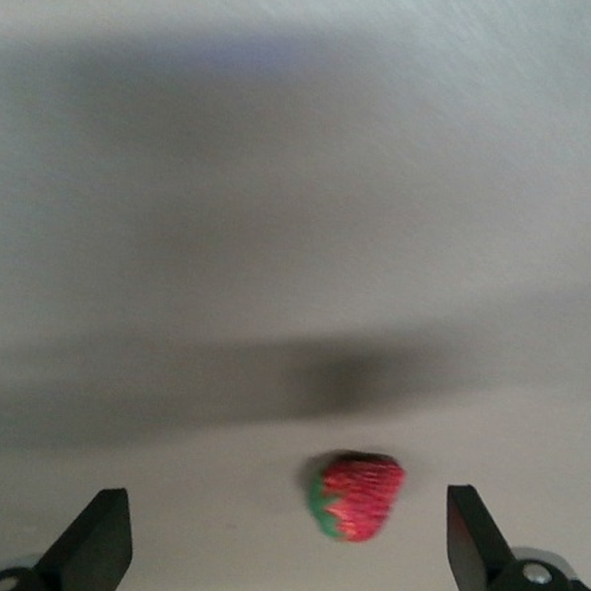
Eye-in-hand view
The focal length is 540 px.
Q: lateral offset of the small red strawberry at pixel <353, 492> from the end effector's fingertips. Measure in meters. right 0.022
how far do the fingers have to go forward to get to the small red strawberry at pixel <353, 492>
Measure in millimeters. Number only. 38
